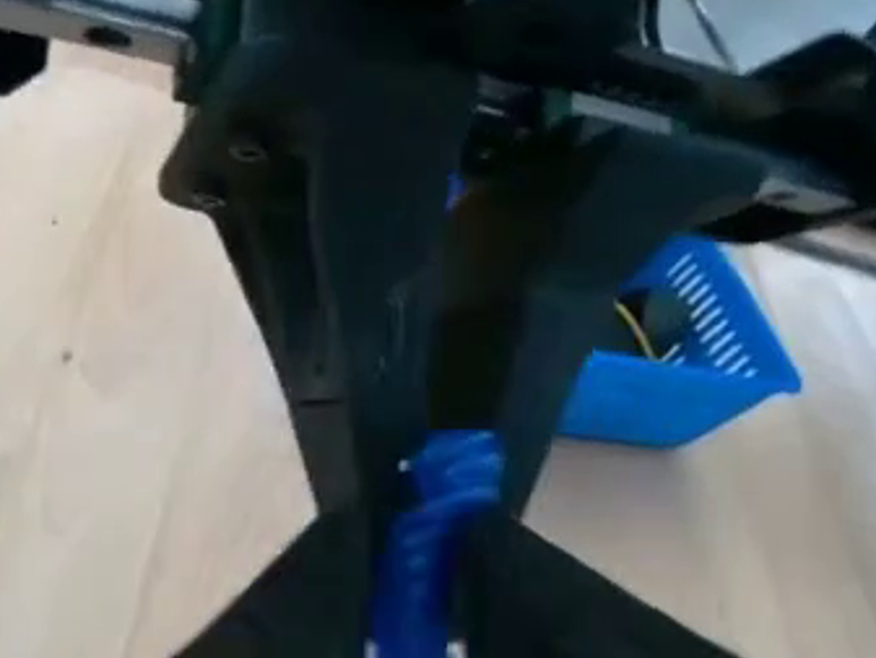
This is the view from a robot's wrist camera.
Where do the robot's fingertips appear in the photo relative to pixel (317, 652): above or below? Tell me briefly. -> In the photo, the robot's fingertips are above pixel (317, 652).
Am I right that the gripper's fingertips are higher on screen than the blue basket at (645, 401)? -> No.
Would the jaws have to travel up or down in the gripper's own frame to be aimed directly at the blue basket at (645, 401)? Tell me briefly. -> It's down.
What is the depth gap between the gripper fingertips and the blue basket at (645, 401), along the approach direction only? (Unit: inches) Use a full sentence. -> Only counting the approach direction, the blue basket at (645, 401) is forward of the fingertip plane by 8.0 inches.
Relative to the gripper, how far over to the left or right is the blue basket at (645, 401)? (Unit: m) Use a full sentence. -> The horizontal offset in the image from the tool tip to the blue basket at (645, 401) is 0.105 meters right.
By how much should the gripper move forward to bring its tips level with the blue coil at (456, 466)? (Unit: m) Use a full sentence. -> Ignoring sideways offset, the blue coil at (456, 466) is ahead of the fingertips along the tool axis by 0.005 meters.
